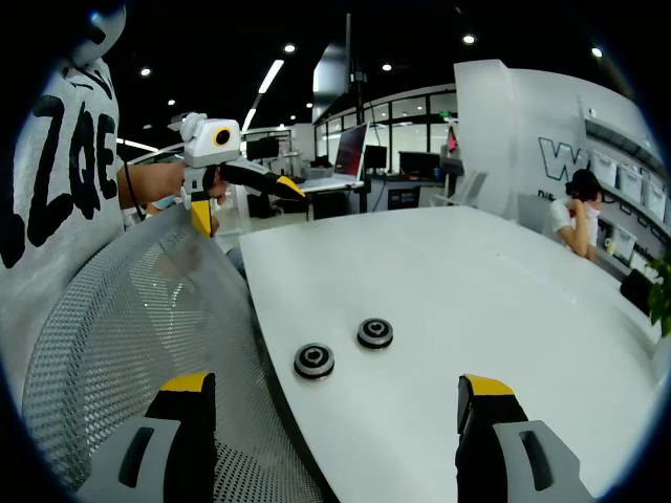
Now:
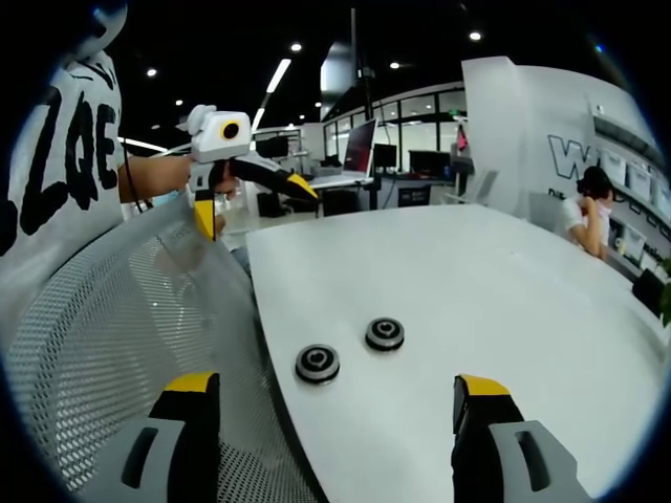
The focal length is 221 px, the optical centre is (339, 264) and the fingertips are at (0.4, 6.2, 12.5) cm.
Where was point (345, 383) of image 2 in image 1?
[340, 379]
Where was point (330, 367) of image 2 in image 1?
[326, 364]
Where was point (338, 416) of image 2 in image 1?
[334, 409]
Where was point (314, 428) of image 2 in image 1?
[313, 420]
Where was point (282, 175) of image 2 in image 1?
[272, 177]
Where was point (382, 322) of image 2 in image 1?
[372, 322]
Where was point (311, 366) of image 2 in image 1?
[309, 363]
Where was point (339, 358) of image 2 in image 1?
[333, 356]
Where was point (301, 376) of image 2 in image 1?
[299, 372]
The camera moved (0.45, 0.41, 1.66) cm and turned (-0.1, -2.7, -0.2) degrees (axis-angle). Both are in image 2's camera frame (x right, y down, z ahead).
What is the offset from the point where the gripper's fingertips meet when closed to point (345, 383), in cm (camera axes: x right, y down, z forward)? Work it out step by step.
In image 1: (340, 379)
Lens distortion: small
Corrected for the turn = (340, 379) rotated by (0.1, 2.7, 0.2) degrees = (350, 379)
Shift in x = 350 − 345 = 5 px, too small to triangulate
Depth by eye ≈ 19.1 cm
Right of the camera ≈ 0.6 cm
Down from the camera ≈ 11.4 cm
Offset = (right, down, depth) − fingertips = (0.6, 11.4, 19.1) − (0.4, 6.2, 12.5) = (0.2, 5.2, 6.6) cm
Between the fingers? no
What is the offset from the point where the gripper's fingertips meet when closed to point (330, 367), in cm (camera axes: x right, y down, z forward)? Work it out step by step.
In image 1: (326, 364)
Lens distortion: small
Corrected for the turn = (326, 364) rotated by (0.1, 2.7, 0.2) degrees = (336, 363)
Shift in x = 336 − 330 = 6 px, too small to triangulate
Depth by eye ≈ 19.1 cm
Right of the camera ≈ -0.8 cm
Down from the camera ≈ 9.7 cm
Offset = (right, down, depth) − fingertips = (-0.8, 9.7, 19.1) − (0.4, 6.2, 12.5) = (-1.2, 3.5, 6.6) cm
Between the fingers? no
